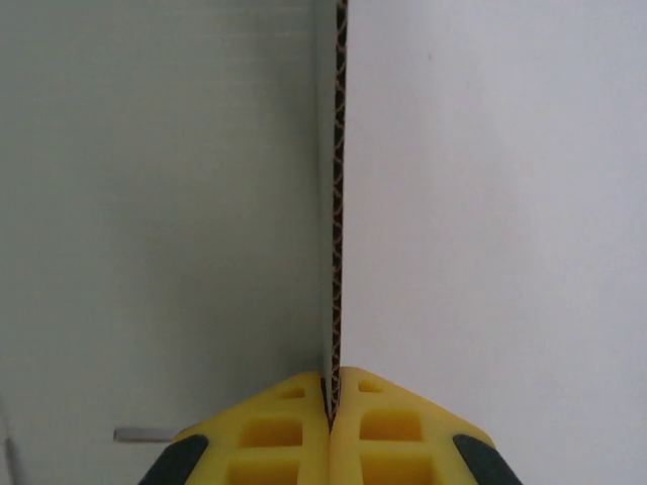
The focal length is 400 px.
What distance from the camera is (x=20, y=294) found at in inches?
2.93

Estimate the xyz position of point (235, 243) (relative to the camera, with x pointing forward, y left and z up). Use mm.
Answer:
(75, 17, 0)

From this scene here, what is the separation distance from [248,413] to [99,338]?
0.034 meters

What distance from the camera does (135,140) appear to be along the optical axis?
0.070 metres

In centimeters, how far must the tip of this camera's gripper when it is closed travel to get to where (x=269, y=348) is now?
2.3

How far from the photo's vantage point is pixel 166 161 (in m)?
0.071

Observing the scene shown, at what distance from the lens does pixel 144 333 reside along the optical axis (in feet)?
0.257

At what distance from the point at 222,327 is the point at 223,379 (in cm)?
1.2

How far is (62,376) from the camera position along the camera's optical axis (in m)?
0.078

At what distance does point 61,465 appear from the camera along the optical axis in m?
0.082

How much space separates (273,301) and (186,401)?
0.029 metres

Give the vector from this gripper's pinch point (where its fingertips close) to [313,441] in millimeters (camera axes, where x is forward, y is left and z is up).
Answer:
(-32, 3, 4)

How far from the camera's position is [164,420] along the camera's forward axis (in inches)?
3.25

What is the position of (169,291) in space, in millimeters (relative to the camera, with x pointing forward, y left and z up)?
(77, 30, -10)

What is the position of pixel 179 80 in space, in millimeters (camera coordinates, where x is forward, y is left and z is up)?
(68, 25, 28)

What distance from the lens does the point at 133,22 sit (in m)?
0.066

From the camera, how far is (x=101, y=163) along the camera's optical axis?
0.071 metres

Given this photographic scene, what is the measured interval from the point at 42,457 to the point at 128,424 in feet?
0.060
